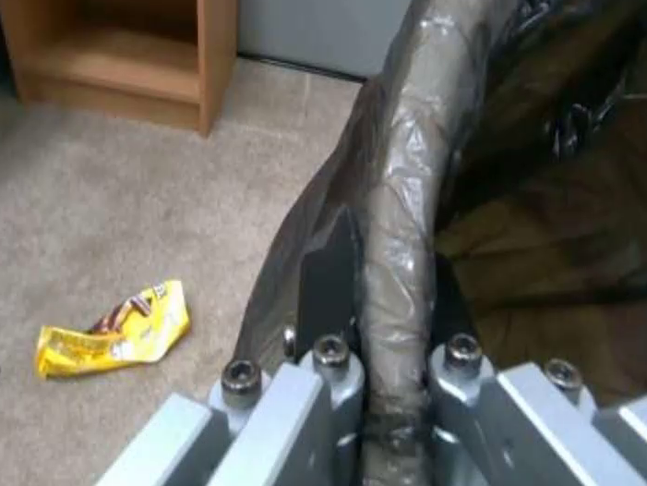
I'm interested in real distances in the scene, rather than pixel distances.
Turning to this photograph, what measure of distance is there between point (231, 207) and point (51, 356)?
0.344m

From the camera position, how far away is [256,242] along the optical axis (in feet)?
2.482

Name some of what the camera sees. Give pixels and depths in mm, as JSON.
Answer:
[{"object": "yellow wrapper", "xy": [116, 334], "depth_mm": 590}]

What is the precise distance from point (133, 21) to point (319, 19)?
0.435 meters

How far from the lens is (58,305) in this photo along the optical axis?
2.060 ft

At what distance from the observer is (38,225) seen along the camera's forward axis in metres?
0.708

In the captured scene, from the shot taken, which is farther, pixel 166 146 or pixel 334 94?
pixel 334 94

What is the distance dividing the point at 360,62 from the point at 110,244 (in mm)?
699

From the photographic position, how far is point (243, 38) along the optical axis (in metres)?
1.130

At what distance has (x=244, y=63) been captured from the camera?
44.44 inches

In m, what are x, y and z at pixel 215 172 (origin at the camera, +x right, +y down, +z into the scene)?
(-0.205, -0.101, 0.852)

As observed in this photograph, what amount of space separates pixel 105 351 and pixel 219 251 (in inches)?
8.48

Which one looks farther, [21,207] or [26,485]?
[21,207]

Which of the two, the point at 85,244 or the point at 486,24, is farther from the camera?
the point at 85,244

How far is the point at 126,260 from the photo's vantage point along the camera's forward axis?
2.278 ft

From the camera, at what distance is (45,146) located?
0.827m

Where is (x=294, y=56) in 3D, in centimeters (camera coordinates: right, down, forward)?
(-7.3, -35.5, 114.0)

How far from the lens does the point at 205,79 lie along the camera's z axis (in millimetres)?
858
